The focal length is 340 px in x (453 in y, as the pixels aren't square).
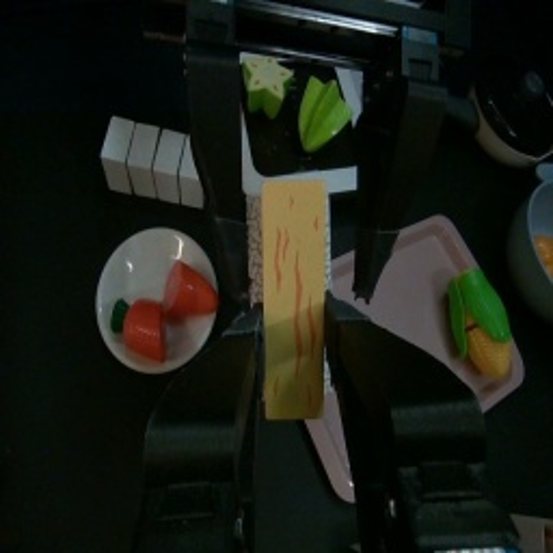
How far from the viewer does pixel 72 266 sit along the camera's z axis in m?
0.276

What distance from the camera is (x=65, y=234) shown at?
28.4 centimetres

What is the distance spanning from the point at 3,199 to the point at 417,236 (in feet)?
1.250

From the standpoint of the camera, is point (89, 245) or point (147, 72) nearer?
point (89, 245)

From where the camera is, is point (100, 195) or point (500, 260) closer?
point (100, 195)

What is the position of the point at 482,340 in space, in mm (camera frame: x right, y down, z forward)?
(177, 43, 292)

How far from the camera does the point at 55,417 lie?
23.6 cm

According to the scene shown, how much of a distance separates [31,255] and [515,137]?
483 mm

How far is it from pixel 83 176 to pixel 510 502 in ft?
1.382

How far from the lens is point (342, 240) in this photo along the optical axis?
33.2 cm

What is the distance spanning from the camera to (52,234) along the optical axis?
0.926 feet

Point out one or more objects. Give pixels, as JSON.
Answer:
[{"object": "sushi", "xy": [297, 271]}]

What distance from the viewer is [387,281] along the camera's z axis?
32.4 cm

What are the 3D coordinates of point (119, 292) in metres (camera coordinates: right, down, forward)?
(-0.125, 0.011, 0.267)

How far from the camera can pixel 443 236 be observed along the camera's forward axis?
349 mm

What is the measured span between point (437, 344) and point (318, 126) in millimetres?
187

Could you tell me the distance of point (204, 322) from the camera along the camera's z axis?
0.266 m

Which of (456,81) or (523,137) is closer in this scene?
(523,137)
